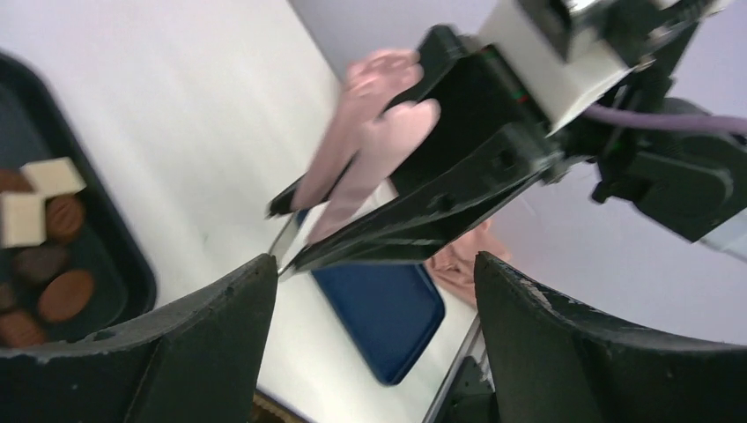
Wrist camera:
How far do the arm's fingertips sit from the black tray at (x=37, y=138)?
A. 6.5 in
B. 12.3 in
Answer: B
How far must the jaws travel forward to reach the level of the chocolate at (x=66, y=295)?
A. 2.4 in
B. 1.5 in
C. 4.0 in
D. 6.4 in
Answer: B
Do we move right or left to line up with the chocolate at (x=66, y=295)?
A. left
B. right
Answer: A
